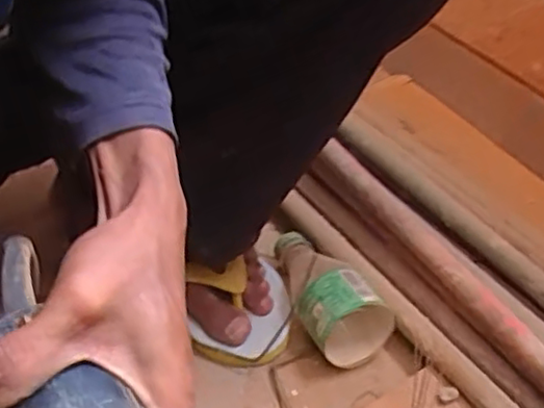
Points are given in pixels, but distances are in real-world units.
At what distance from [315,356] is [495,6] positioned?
380 mm

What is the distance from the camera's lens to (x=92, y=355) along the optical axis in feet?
0.846

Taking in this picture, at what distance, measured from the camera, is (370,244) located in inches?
22.85

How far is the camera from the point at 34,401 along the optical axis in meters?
0.244

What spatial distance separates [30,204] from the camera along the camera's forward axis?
60.4cm

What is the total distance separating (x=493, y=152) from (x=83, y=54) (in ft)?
1.613

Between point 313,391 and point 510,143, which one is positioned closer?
point 313,391

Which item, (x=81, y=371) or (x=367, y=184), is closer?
(x=81, y=371)

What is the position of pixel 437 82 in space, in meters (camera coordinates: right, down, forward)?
(0.185, -0.135, 0.760)

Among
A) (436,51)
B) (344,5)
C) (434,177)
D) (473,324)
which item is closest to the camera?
(344,5)

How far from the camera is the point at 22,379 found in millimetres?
241

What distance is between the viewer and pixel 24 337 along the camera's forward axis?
0.244 meters

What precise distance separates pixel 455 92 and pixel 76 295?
0.583m

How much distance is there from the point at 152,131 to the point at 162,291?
87 mm

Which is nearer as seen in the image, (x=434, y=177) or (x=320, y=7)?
(x=320, y=7)

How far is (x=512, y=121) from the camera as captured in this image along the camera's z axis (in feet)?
2.289

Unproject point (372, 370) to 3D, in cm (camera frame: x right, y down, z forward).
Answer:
(7.9, 12.9, 53.2)

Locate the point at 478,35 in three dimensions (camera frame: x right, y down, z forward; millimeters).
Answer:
(210, -170, 689)

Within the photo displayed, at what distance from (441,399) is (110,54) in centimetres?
33.2

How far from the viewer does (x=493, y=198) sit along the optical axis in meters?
0.644

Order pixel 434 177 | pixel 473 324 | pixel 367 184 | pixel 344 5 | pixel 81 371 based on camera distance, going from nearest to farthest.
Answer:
pixel 81 371 < pixel 344 5 < pixel 473 324 < pixel 367 184 < pixel 434 177

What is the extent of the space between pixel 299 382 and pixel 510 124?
361mm

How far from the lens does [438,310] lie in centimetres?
53.2
